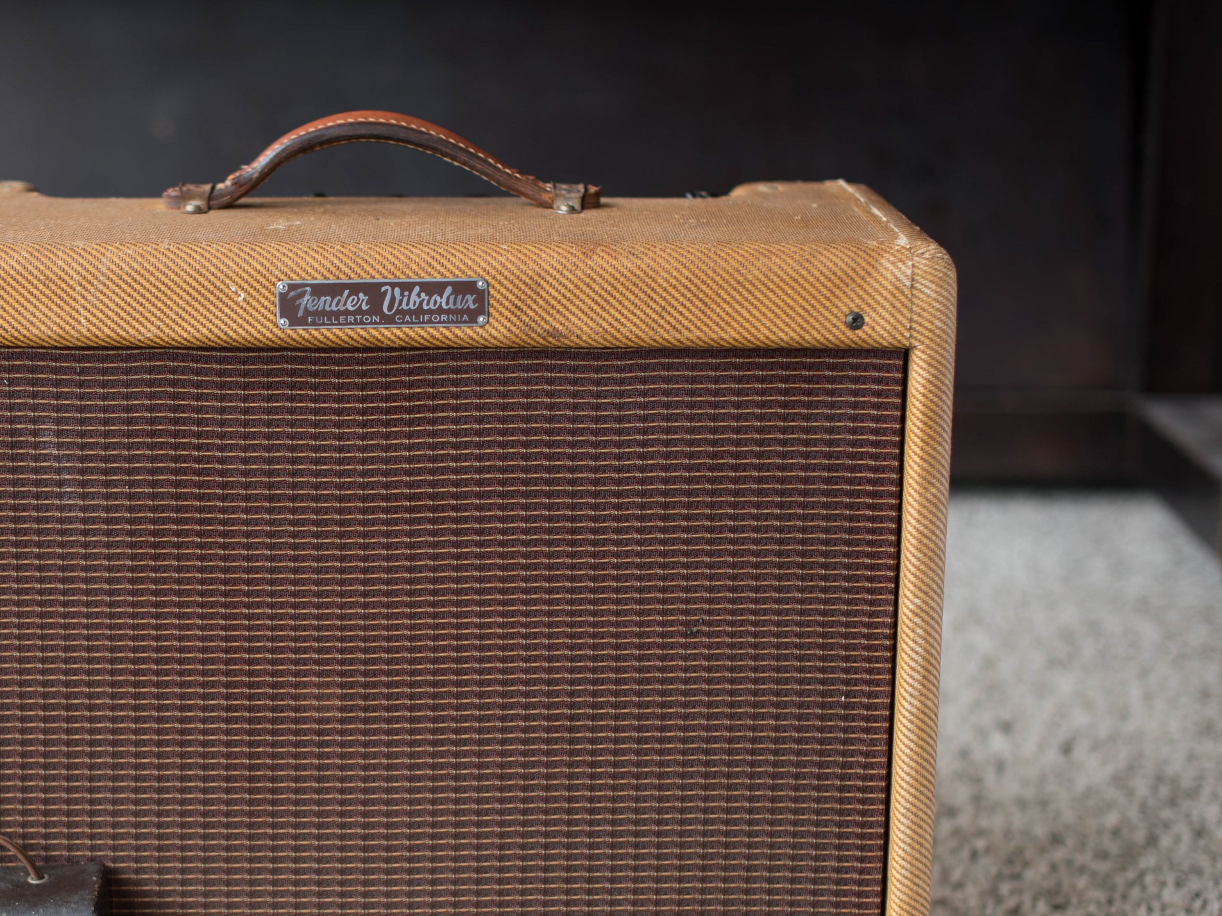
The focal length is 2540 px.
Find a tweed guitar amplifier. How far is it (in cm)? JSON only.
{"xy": [400, 630], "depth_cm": 118.1}
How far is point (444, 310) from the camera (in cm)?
114.0
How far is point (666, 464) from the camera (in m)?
1.16
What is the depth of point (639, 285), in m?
1.14
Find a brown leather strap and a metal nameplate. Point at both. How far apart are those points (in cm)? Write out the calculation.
Brown leather strap: pixel (380, 135), depth ≈ 119.7 cm
Metal nameplate: pixel (381, 304), depth ≈ 113.9 cm
Gap across the image ≈ 8.7 cm
Depth gap = 119.7 - 113.9 = 5.8 cm
Total distance = √(gap across the image² + depth gap²) = √(8.7² + 5.8²) = 10.5 cm
